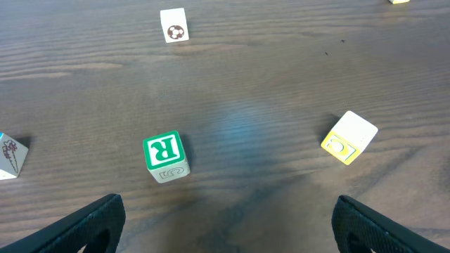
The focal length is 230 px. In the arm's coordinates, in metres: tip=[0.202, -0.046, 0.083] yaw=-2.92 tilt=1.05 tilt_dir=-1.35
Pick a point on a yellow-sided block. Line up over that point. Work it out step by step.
Yellow-sided block: pixel (341, 148)
Spot straight below the gripper: (225, 240)
Gap right in the picture ≈ 0.101 m
Gap up in the picture ≈ 0.071 m
Picture right, in the arm's axes = (cos(yaw), sin(yaw)) = (cos(-2.92), sin(-2.92)) = (-0.976, -0.220)
Picture up, in the arm's axes = (-sin(yaw), cos(yaw)) = (0.220, -0.976)
Move = gap right × picture right + gap up × picture up = 0.101 × (-0.976, -0.220) + 0.071 × (0.220, -0.976) = (-0.083, -0.092) m
Target = tip + move = (0.202, -0.046) + (-0.083, -0.092) = (0.119, -0.138) m
Distance to move = √((-0.083)² + (-0.092)²) = 0.124 m
Already lined up (within 0.02 m)? 0.124 ≥ 0.02, so no
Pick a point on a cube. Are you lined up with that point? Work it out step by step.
Cube: pixel (15, 151)
Spot straight below the gripper: (225, 240)
Gap right in the picture ≈ -0.190 m
Gap up in the picture ≈ 0.070 m
Picture right, in the arm's axes = (cos(yaw), sin(yaw)) = (cos(-2.92), sin(-2.92)) = (-0.976, -0.220)
Picture up, in the arm's axes = (-sin(yaw), cos(yaw)) = (0.220, -0.976)
Move = gap right × picture right + gap up × picture up = -0.190 × (-0.976, -0.220) + 0.070 × (0.220, -0.976) = (0.201, -0.027) m
Target = tip + move = (0.202, -0.046) + (0.201, -0.027) = (0.403, -0.073) m
Distance to move = √(0.201² + (-0.027)²) = 0.203 m
Lined up (within 0.02 m)? 0.203 ≥ 0.02, so no
